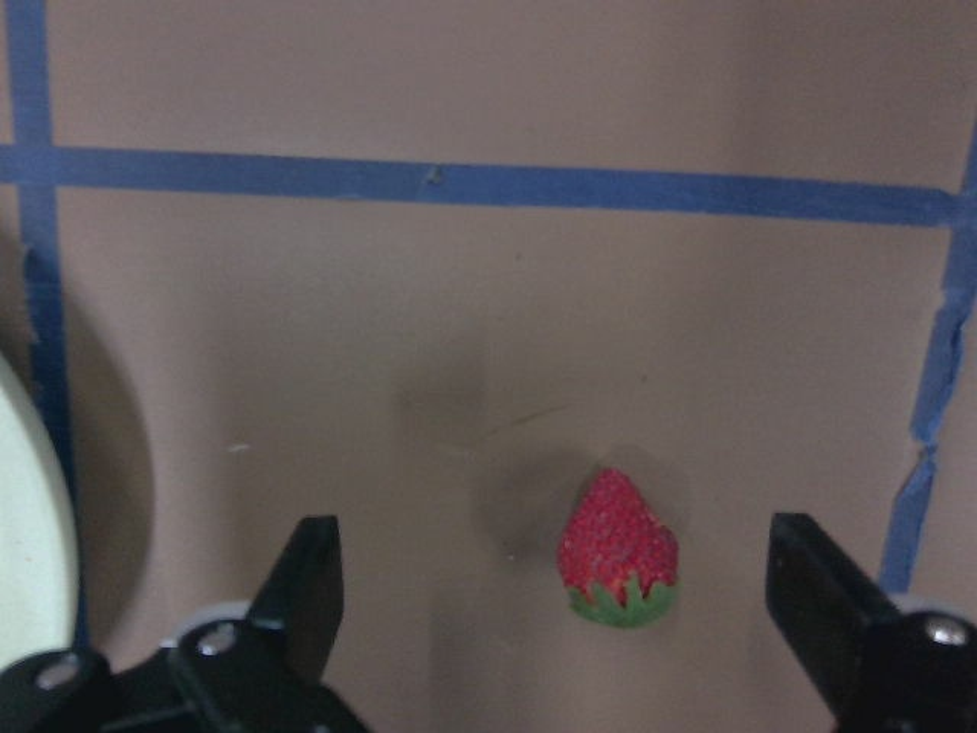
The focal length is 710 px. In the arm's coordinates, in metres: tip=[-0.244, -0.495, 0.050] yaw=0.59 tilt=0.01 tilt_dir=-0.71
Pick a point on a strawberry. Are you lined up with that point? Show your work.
Strawberry: pixel (619, 553)
Where the gripper would land: (544, 469)
Gap right in the picture ≈ 0.018 m
Gap up in the picture ≈ -0.014 m
Picture right, in the arm's axes = (cos(yaw), sin(yaw)) = (cos(0.59), sin(0.59)) = (0.831, 0.556)
Picture up, in the arm's axes = (-sin(yaw), cos(yaw)) = (-0.556, 0.831)
Move = gap right × picture right + gap up × picture up = 0.018 × (0.831, 0.556) + (-0.014) × (-0.556, 0.831) = (0.023, -0.002) m
Goal = tip + move = (-0.244, -0.495) + (0.023, -0.002) = (-0.221, -0.497) m
Distance to move = √(0.023² + (-0.002)²) = 0.023 m
Lined up (within 0.02 m)? 0.023 ≥ 0.02, so no
